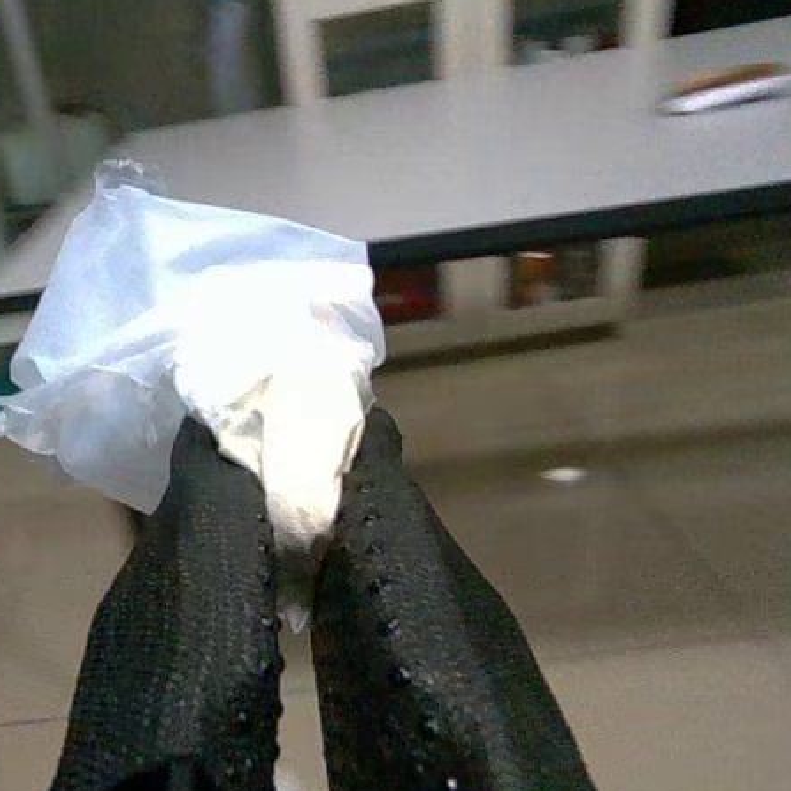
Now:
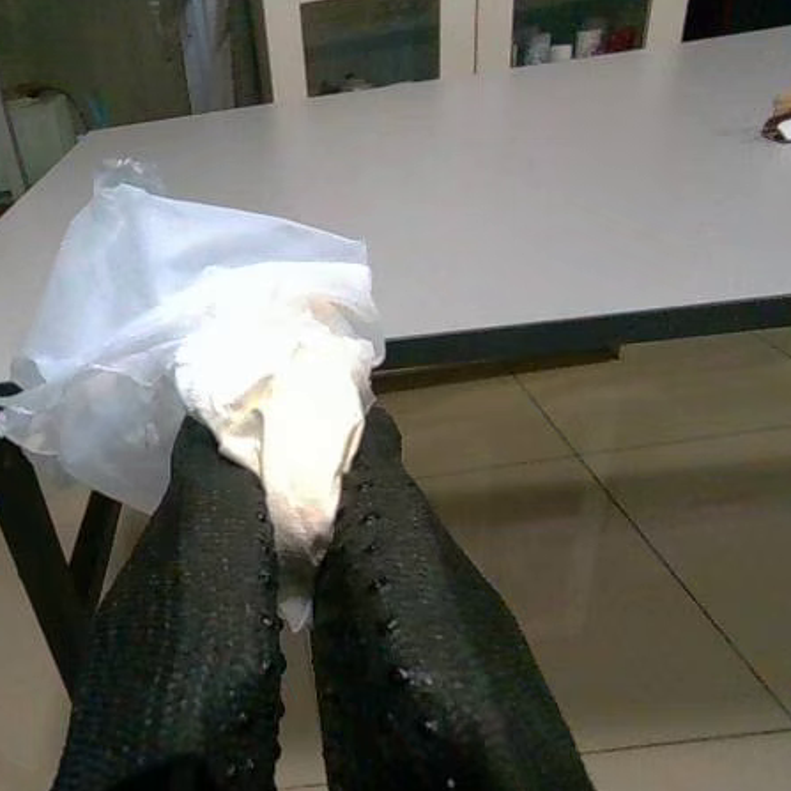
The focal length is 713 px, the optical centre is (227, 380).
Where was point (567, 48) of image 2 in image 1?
[559, 52]
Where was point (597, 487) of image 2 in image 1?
[593, 443]
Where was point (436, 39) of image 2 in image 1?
[441, 46]
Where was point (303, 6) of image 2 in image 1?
[318, 21]
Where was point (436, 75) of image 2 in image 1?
[440, 76]
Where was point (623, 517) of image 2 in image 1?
[617, 467]
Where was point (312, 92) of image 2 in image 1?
[326, 95]
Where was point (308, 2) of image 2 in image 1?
[322, 17]
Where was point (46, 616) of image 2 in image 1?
hidden
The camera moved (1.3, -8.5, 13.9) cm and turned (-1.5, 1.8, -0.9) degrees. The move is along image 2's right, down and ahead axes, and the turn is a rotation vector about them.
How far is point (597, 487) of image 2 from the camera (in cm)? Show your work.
Match in image 1: (593, 443)
Lens distortion: small
Without the rotation = (593, 443) rotated by (1.5, -1.8, 0.9) degrees = (564, 429)
Parallax in y = 429 - 487 = -58 px
Pixels from centre = 429 - 380 = 49 px
Depth = (focal length * move down - pixels from centre * move ahead) / parallax = (713 * (-8.5) - 49 * 13.9) / (-58) = (-6060.5 - 681.1) / (-58) = -6741.6 / (-58) = 116.2 cm
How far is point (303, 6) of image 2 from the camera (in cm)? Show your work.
Match in image 1: (318, 21)
Lens distortion: small
Without the rotation = (318, 21) rotated by (1.5, -1.8, 0.9) degrees = (302, 0)
Parallax in y = 0 - 6 = -6 px, too small to triangulate
Estimated depth: about 114.5 cm
